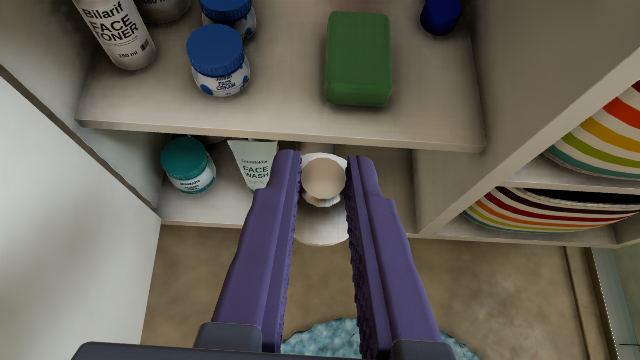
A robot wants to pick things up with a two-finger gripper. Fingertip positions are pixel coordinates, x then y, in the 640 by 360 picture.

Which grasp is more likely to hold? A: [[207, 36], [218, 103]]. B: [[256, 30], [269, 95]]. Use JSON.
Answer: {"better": "A", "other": "slips"}

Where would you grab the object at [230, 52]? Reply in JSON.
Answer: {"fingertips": [[180, 76], [258, 60]]}

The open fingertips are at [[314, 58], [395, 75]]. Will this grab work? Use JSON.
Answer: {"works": true}

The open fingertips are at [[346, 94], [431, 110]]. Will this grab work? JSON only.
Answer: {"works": false, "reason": "finger_hits_object"}

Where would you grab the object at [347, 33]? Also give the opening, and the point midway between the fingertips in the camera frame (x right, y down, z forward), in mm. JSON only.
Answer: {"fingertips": [[314, 64], [396, 68]], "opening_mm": 85, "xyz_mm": [37, -118, 390]}

